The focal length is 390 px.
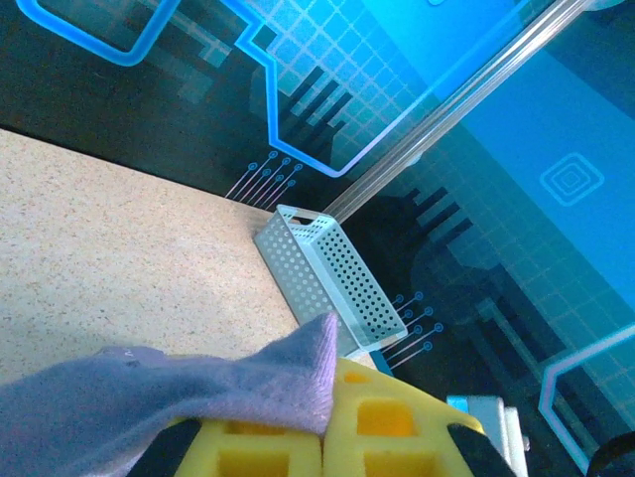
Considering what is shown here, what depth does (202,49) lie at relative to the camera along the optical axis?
502 mm

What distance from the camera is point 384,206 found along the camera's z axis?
87.1cm

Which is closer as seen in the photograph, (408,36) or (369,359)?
(408,36)

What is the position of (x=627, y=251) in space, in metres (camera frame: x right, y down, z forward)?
(0.485, 0.022, 0.597)

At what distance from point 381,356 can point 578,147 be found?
1.744 feet

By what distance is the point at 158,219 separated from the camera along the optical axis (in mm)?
563

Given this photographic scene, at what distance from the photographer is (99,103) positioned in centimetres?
49.6

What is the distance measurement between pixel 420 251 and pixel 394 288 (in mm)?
95

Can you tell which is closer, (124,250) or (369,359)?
(124,250)

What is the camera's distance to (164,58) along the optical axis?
1.601 feet

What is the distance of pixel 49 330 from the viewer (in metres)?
0.36

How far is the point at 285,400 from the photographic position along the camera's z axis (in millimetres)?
64

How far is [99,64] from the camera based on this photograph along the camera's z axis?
0.46m

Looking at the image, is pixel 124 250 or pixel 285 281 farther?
pixel 285 281

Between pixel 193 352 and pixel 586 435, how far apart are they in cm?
60.4

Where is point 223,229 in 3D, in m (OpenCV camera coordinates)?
(-0.162, -0.015, 0.669)

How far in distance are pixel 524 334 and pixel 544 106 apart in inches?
16.23
